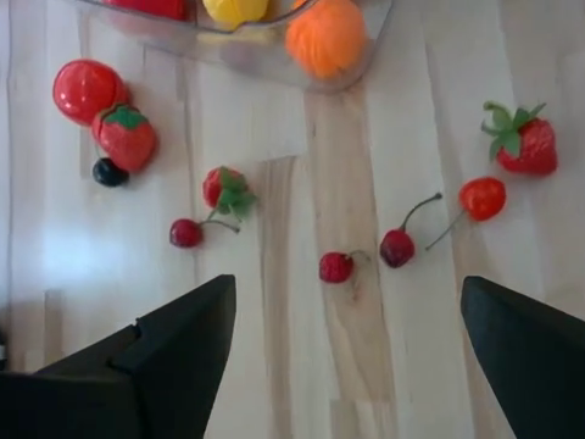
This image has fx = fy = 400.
**Question:** What's the depth to point [500, 326], in centimeters? Round it.
**Answer:** Approximately 8 centimeters.

**Question:** distance camera point [144, 79]
Report lengths in centimeters. Round it.
**Answer:** Approximately 35 centimeters.

**Question:** What's the z-distance of point [563, 32] from the camera, in centimeters? Round it.
**Answer:** Approximately 22 centimeters.

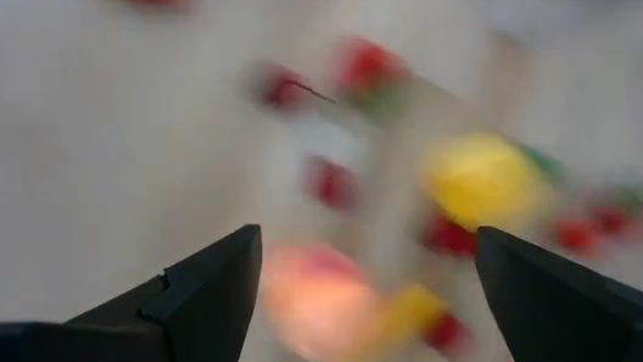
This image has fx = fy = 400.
**Question:** What's the depth to point [59, 235], in centimeters? Round it.
**Answer:** Approximately 19 centimeters.

**Question:** distance camera point [407, 206]
Report lengths in centimeters. Round it.
**Answer:** Approximately 23 centimeters.

**Question:** What's the z-distance of point [139, 39] from the camera, in centimeters? Round it.
**Answer:** Approximately 19 centimeters.

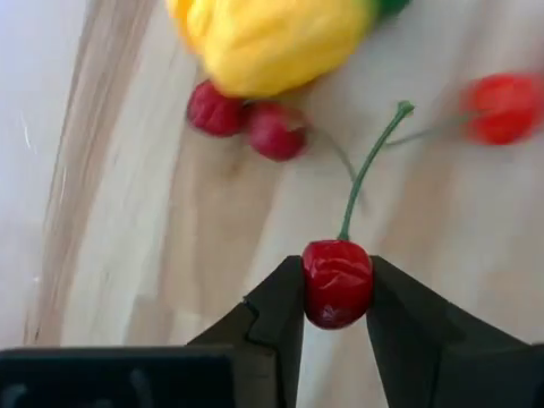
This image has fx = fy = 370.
**Question:** What's the depth to point [200, 156], in centimeters? Round it.
**Answer:** Approximately 14 centimeters.

**Question:** distance camera point [179, 19]
Report lengths in centimeters. Round it.
**Answer:** Approximately 10 centimeters.

**Question:** What's the z-distance of point [409, 219] from the camera, in centimeters? Round it.
**Answer:** Approximately 14 centimeters.

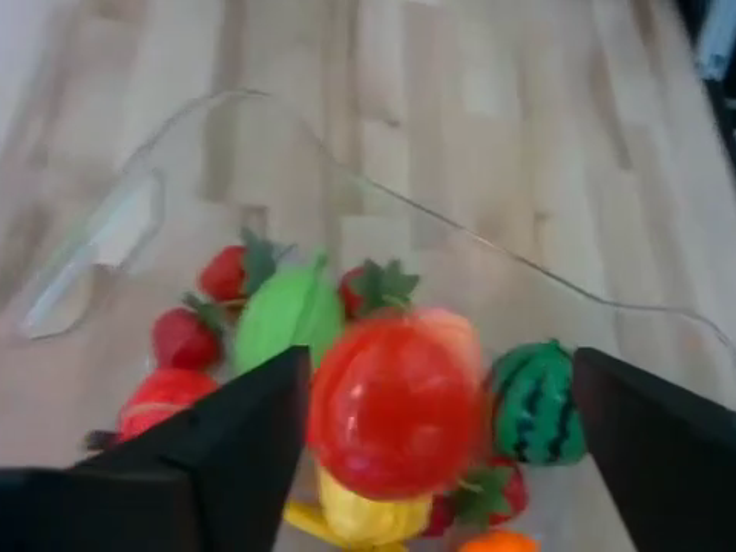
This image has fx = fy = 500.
**Question:** What's the depth to point [243, 177], in centimeters? Round it.
**Answer:** Approximately 31 centimeters.

**Question:** distance camera point [374, 427]
Report lengths in centimeters. Round it.
**Answer:** Approximately 14 centimeters.

**Question:** What's the z-distance of point [269, 276] from the camera, in centimeters? Round it.
**Answer:** Approximately 25 centimeters.

